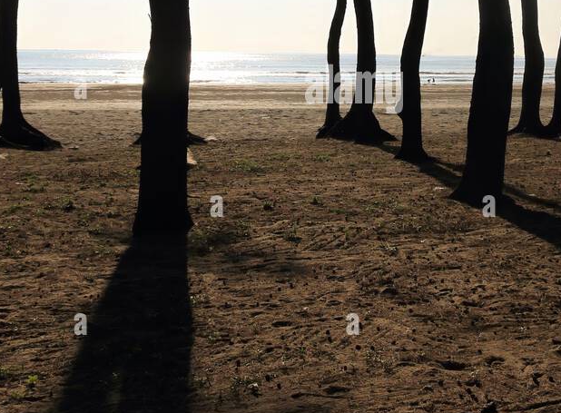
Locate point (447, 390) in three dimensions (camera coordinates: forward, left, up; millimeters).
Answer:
(5062, -999, -1099)

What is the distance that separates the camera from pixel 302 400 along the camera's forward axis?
497cm

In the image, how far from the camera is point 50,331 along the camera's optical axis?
20.7ft

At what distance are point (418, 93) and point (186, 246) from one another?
9248mm

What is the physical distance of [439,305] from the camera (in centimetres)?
684

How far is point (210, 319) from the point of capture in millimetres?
6568

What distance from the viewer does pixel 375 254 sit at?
337 inches

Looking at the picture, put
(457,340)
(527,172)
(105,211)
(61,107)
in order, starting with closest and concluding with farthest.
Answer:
(457,340), (105,211), (527,172), (61,107)

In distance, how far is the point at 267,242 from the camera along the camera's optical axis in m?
9.20

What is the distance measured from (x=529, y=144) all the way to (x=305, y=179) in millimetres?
7982

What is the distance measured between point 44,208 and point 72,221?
3.14ft

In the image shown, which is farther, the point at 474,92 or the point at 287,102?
the point at 287,102

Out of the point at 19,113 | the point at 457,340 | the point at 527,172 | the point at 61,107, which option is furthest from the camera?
the point at 61,107

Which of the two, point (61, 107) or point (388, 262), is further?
point (61, 107)

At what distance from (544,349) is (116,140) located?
55.5 ft

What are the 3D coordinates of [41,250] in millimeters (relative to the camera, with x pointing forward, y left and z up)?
(8899, 2431, -431)

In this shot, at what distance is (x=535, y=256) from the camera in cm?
842

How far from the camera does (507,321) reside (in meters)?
6.41

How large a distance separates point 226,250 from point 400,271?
77.6 inches

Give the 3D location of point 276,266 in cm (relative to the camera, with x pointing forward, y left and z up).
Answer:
(824, 3, -57)

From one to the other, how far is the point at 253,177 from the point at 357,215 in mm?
3815

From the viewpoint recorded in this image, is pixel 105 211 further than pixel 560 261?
Yes

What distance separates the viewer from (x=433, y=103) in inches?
1504
